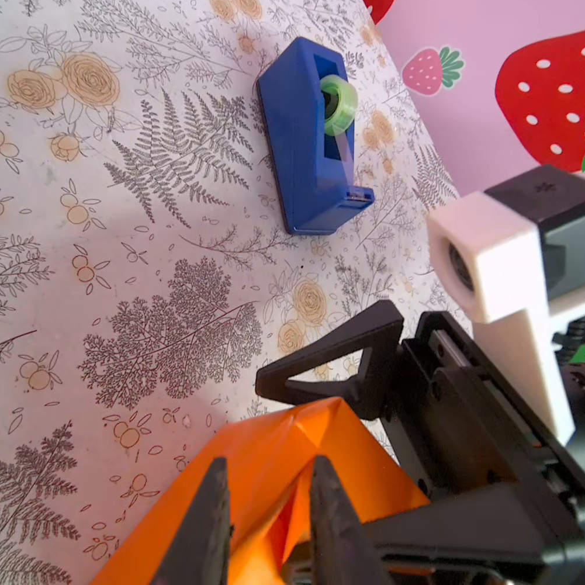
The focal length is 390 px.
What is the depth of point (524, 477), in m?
0.130
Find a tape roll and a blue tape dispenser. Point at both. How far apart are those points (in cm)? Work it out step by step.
Tape roll: at (342, 99), depth: about 33.6 cm
Blue tape dispenser: at (307, 94), depth: about 33.5 cm
Difference across the image: about 3.0 cm
Depth difference = 33.6 - 33.5 = 0.1 cm
Straight-line distance = sqrt(difference across the image^2 + depth difference^2) = sqrt(3.0^2 + 0.1^2) = 3.0 cm
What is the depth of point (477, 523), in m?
0.122
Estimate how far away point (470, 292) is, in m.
0.133
